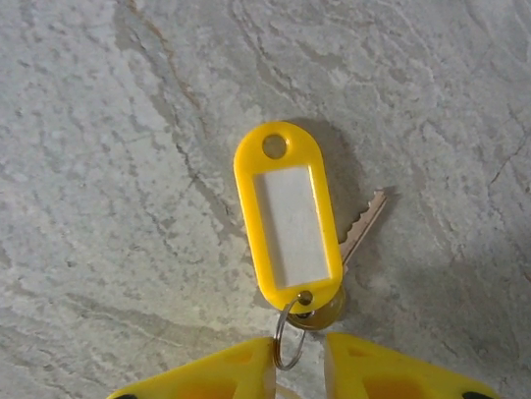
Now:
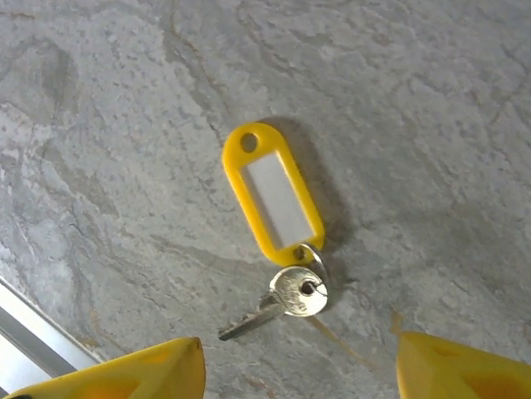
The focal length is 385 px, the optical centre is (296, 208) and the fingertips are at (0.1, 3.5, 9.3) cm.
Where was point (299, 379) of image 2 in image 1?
out of view
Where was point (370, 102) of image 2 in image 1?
[381, 144]
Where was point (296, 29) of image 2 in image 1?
[305, 43]
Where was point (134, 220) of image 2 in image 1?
[40, 272]
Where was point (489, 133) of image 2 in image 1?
[489, 191]
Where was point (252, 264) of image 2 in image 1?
[220, 332]
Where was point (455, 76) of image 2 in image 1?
[466, 128]
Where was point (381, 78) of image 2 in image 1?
[394, 118]
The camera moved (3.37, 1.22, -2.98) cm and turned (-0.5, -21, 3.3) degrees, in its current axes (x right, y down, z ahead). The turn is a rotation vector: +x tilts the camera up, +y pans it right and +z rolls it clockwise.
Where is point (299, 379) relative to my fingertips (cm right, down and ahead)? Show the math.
Match in image 1: out of view, so can't triangulate
Depth by eye ≈ 13.1 cm
Right of the camera = (x − centre x) × depth ÷ focal length = (299 − 296) × 13.1 ÷ 385 = 0.1 cm
Down from the camera = (y − centre y) × depth ÷ focal length = (379 − 208) × 13.1 ÷ 385 = 5.8 cm
Offset = (right, down, depth) − fingertips = (0.1, 5.8, 13.1) − (0.1, 3.5, 9.3) = (0.0, 2.3, 3.8) cm
Would closing now pinch that exact spot? no
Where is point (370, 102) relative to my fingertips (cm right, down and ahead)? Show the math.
Match in image 1: (381, 144)
Lens distortion: small
With the camera's turn undone = (381, 144) rotated by (0.5, 21, -3.3) degrees = (546, 119)
Disparity in x = 546 − 370 = 176 px
Pixels from centre = 546 − 296 = 250 px
Depth = (focal length × move right − pixels from centre × move ahead) ÷ disparity = (385 × 3.37 − 250 × (-2.98)) ÷ 176 = (1297.45 − (-745)) ÷ 176 = 2042.45 ÷ 176 = 11.6 cm
Right of the camera = (x − centre x) × depth ÷ focal length = (370 − 296) × 11.6 ÷ 385 = 2.2 cm
Down from the camera = (y − centre y) × depth ÷ focal length = (102 − 208) × 11.6 ÷ 385 = -3.2 cm
Offset = (right, down, depth) − fingertips = (2.2, -3.2, 11.6) − (0.1, 3.5, 9.3) = (2.1, -6.7, 2.3) cm
Would closing now pinch that exact spot? no
